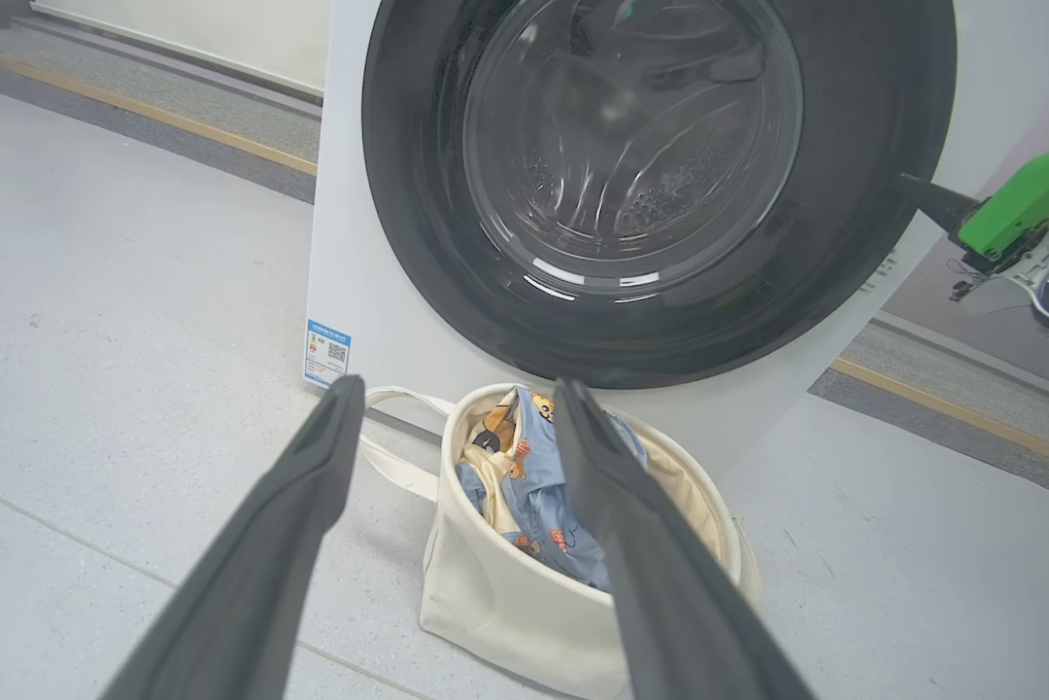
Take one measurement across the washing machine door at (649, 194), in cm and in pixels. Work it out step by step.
Actual size ≈ 45.3 cm
Edge pixels: (372, 194), (903, 194)
Size in pixels = 903 − 372 = 531 px
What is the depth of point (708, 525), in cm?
47.1
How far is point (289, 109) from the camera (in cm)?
136.0
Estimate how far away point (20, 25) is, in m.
1.462
